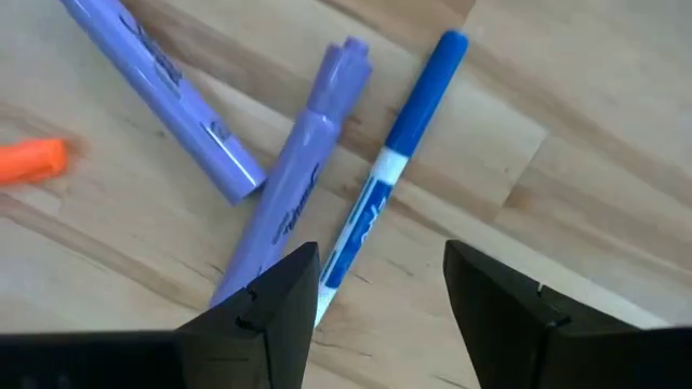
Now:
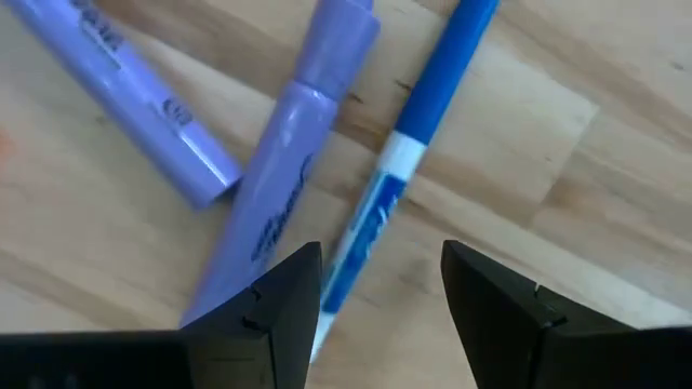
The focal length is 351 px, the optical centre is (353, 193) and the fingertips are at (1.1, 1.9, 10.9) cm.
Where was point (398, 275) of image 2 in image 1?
[386, 259]
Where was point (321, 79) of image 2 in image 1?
[328, 108]
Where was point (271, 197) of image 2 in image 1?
[289, 195]
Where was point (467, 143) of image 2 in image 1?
[442, 155]
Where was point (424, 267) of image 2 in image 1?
[407, 253]
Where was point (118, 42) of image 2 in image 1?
[179, 77]
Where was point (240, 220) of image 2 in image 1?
[264, 213]
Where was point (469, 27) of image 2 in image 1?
[443, 69]
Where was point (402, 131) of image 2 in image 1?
[391, 146]
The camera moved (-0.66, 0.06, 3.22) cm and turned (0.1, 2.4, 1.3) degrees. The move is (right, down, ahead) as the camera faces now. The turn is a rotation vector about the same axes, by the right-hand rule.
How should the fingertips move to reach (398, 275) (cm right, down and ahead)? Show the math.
Same point in image 1: (386, 259)
Lens distortion: small
Without the rotation = (386, 259) rotated by (-0.1, -2.4, -1.3) degrees = (373, 259)
Disparity in x = 373 - 398 = -25 px
Pixels from centre = 373 - 353 = 20 px
Depth = (focal length × move right - pixels from centre × move ahead) / disparity = (351 × (-0.66) - 20 × 3.22) / (-25) = (-231.66 - 64.4) / (-25) = -296.06 / (-25) = 11.8 cm
Right of the camera = (x - centre x) × depth / focal length = (398 - 353) × 11.8 / 351 = 1.5 cm
Down from the camera = (y - centre y) × depth / focal length = (275 - 193) × 11.8 / 351 = 2.8 cm
From the fingertips = (right, down, depth) - fingertips = (1.5, 2.8, 11.8) - (1.1, 1.9, 10.9) = (0.4, 0.9, 0.9) cm
Would closing now pinch that exact spot? maybe
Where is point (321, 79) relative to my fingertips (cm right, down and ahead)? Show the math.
Same point in image 1: (328, 108)
Lens distortion: small
Without the rotation = (328, 108) rotated by (-0.1, -2.4, -1.3) degrees = (311, 109)
Disparity in y = 109 - 79 = 30 px
Pixels from centre = 109 - 193 = -84 px
Depth = (focal length × move down - pixels from centre × move ahead) / disparity = (351 × 0.06 - (-84) × 3.22) / 30 = (21.06 - (-270.48)) / 30 = 291.54 / 30 = 9.7 cm
Right of the camera = (x - centre x) × depth / focal length = (321 - 353) × 9.7 / 351 = -0.9 cm
Down from the camera = (y - centre y) × depth / focal length = (79 - 193) × 9.7 / 351 = -3.2 cm
From the fingertips = (right, down, depth) - fingertips = (-0.9, -3.2, 9.7) - (1.1, 1.9, 10.9) = (-2.0, -5.1, -1.2) cm
Would closing now pinch that exact spot? no
